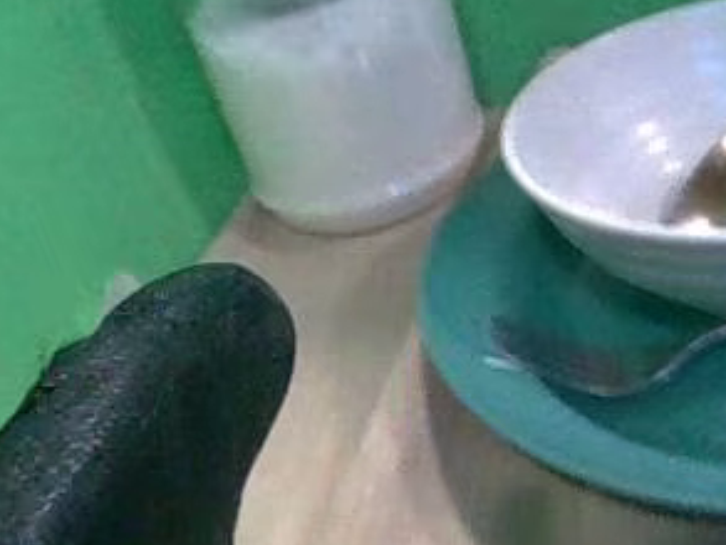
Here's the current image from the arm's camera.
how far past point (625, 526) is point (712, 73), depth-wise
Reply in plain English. Something like 0.095 metres.
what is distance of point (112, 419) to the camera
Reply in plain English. 0.072 metres, roughly.
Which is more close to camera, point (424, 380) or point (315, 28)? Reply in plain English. point (424, 380)
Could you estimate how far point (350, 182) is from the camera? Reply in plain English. Looks like 0.388 metres.
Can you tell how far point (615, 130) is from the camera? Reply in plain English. Close to 0.323 metres.
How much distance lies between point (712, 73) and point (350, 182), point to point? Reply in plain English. That's roughly 0.140 metres.
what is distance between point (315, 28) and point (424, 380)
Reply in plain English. Estimated: 0.136 metres.
